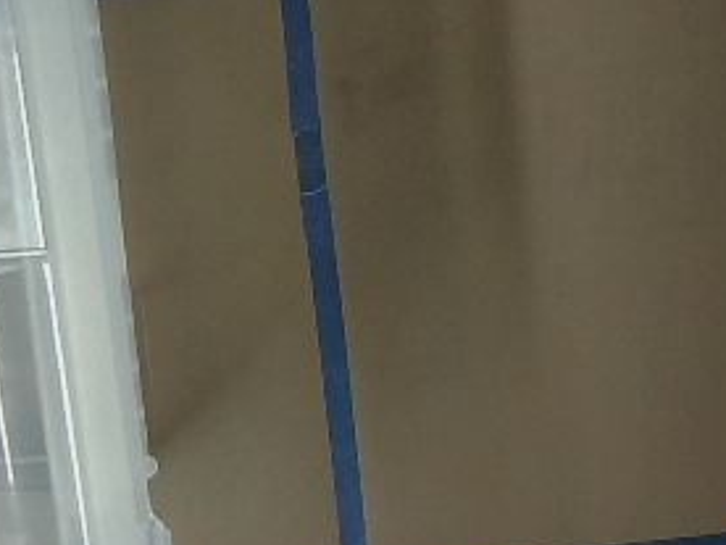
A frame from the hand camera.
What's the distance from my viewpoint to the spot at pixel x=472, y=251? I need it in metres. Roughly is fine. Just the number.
0.45

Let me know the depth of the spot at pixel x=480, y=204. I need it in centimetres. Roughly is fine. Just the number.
44

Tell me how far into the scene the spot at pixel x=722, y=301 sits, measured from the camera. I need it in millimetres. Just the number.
455

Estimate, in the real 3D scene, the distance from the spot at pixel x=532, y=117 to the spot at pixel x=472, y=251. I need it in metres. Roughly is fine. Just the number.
0.05

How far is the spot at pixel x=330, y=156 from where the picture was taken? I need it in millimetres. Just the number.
434

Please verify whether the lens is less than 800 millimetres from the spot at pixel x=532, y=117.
Yes

